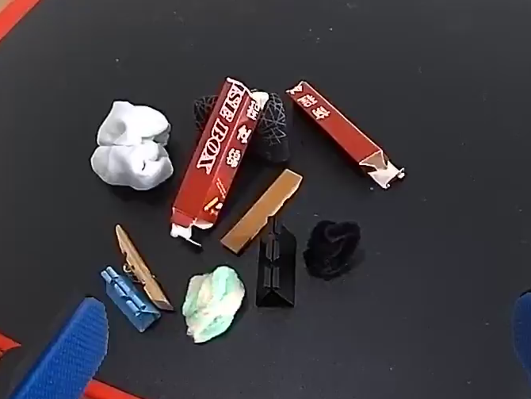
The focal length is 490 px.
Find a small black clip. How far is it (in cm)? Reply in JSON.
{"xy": [277, 247], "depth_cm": 23.8}
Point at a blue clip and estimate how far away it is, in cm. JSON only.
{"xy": [124, 294], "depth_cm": 22.2}
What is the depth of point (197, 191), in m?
0.255
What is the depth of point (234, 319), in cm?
23.2
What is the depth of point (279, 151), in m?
0.287
